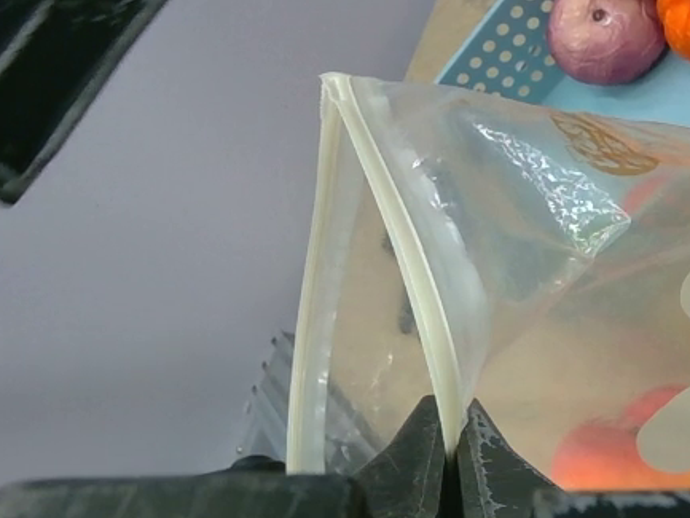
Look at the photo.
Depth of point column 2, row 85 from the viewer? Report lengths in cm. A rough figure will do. 22 cm
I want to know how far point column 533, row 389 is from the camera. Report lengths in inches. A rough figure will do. 6 in
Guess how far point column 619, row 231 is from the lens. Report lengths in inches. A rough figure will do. 6 in
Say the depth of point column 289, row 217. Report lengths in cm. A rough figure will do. 74 cm
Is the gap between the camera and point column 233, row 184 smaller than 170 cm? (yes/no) yes
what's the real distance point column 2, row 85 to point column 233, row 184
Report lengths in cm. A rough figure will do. 49 cm
